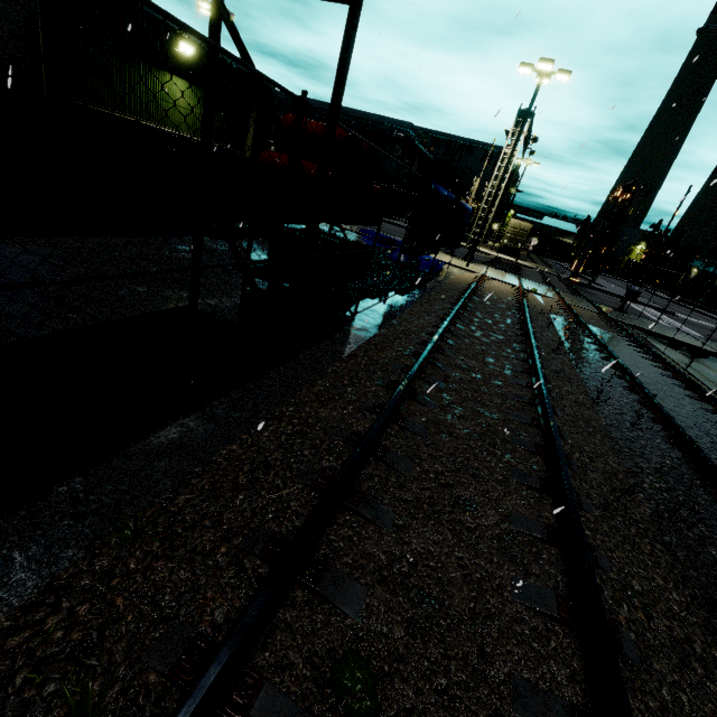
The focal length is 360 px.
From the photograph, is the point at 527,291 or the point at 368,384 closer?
the point at 368,384

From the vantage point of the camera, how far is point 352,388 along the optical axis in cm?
496

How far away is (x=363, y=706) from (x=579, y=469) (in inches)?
153

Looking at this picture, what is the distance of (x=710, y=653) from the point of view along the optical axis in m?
2.87

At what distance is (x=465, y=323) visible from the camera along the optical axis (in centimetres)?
959

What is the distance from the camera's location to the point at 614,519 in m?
3.94

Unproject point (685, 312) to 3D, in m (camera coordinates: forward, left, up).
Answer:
(44.31, -40.37, 5.75)

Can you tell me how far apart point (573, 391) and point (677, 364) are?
913cm

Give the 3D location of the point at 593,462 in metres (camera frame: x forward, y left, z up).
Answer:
(4.92, -3.22, -1.42)

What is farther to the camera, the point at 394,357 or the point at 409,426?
the point at 394,357

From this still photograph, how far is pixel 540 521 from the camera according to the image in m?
3.47

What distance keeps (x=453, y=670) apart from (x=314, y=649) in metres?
0.87

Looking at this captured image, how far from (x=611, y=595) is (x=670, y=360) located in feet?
46.2

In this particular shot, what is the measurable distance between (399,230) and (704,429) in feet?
110

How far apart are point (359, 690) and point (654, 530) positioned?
4.04 meters

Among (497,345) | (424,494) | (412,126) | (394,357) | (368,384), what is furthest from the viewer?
(412,126)

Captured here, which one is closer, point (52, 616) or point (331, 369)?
point (52, 616)

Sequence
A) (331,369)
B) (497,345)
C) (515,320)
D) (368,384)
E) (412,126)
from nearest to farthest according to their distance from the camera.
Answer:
(368,384) → (331,369) → (497,345) → (515,320) → (412,126)

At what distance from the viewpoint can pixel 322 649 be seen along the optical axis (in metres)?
2.09

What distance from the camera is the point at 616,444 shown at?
5.84 meters

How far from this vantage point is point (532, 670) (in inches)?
90.4

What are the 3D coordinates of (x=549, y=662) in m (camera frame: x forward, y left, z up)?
(2.37, -1.26, -2.01)

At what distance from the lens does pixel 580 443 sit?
17.3ft
